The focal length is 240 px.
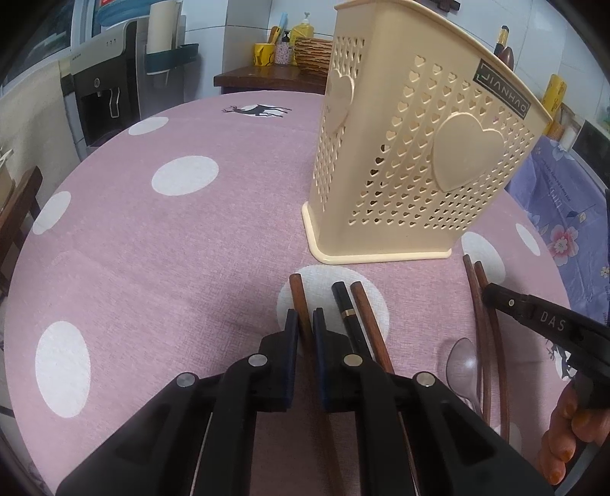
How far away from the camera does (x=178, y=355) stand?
0.11m

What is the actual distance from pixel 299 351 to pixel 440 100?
141mm

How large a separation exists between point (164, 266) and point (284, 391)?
0.389ft

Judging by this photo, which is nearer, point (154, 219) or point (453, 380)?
point (453, 380)

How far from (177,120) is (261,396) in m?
0.38

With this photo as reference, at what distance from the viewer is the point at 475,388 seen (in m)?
0.11

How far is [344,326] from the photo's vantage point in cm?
13.3

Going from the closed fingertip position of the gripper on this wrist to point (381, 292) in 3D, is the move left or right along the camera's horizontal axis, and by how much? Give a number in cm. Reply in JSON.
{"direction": "right", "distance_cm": 5.2}

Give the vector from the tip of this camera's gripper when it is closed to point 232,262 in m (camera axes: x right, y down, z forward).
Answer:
(-0.048, -0.030, 0.018)

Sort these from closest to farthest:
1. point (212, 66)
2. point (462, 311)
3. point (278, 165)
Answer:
point (462, 311), point (278, 165), point (212, 66)

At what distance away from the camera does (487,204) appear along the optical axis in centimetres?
13.2

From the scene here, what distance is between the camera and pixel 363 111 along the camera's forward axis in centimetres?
7.9

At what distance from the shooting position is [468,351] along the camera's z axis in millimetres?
117

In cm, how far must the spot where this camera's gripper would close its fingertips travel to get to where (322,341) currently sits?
3.9

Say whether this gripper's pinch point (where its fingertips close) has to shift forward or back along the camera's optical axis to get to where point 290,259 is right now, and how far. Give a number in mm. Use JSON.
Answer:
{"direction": "forward", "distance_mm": 27}

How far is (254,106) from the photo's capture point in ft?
1.10

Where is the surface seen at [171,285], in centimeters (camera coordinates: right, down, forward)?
(-8.5, 1.8, 13.0)

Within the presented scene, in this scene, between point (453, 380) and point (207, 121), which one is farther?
point (207, 121)

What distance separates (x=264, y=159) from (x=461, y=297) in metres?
0.23

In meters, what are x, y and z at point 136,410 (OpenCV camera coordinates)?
(-0.091, 0.083, 0.080)

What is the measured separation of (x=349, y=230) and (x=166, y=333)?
125mm

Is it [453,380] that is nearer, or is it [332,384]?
[332,384]

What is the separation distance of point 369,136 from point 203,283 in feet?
0.41

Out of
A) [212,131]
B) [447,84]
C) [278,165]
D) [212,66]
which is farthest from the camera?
[212,66]

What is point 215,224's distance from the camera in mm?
166

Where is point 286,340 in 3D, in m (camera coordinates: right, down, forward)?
(-0.008, 0.035, 0.093)

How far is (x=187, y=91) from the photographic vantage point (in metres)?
0.62
